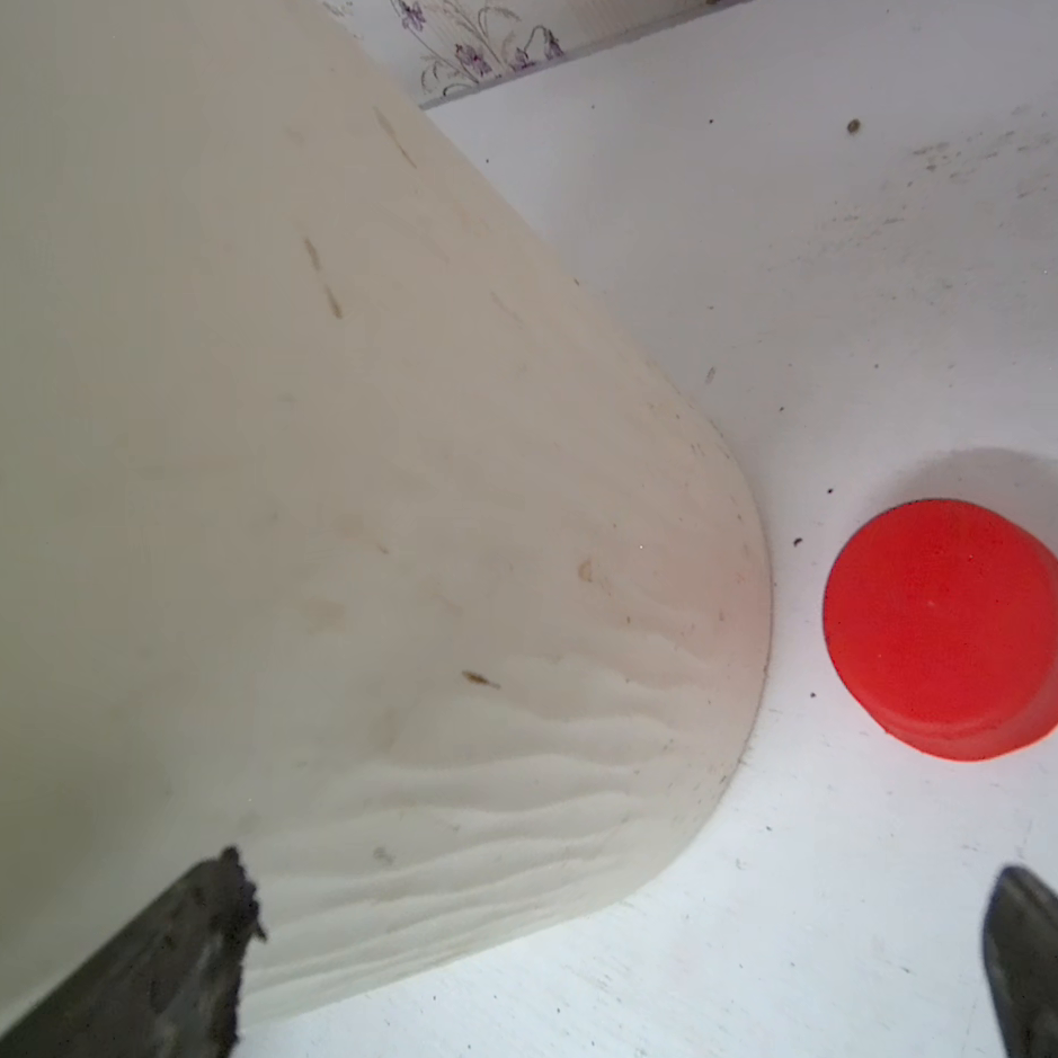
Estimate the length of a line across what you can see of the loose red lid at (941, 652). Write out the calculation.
Physical span ≈ 6.5 cm
Endpoints: (894, 736), (1015, 524)
Span in the image = √((1015 − 894)² + (736 − 524)²) = 244 px
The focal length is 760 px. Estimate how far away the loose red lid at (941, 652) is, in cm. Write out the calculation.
Distance = focal length × physical span / span in the image = 760 × 6.5 / 244 = 20.2 cm
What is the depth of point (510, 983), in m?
0.290
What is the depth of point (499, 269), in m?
0.159
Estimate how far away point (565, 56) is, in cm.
48.2
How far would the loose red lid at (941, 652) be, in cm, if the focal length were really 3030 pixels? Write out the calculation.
Distance = focal length × physical span / span in the image = 3030 × 6.5 / 244 = 80.7 cm
